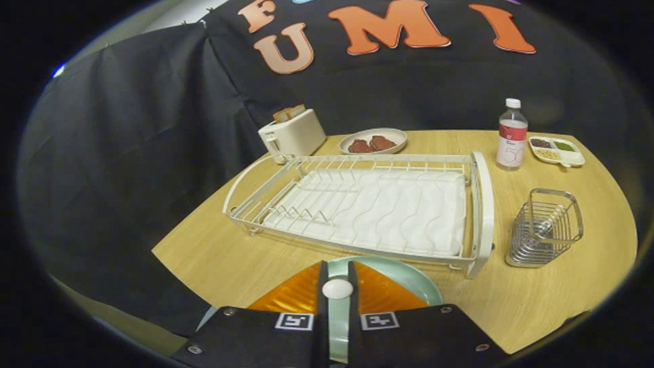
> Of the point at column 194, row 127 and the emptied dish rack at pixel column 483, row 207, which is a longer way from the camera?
The point at column 194, row 127
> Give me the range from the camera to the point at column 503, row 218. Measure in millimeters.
279 millimeters
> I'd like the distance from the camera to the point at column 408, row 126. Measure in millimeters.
718 millimeters
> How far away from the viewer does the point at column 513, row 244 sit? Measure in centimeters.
20.8 centimeters
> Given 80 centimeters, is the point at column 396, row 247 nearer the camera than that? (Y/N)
Y
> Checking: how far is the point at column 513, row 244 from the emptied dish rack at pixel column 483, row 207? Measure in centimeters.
12.9 centimeters
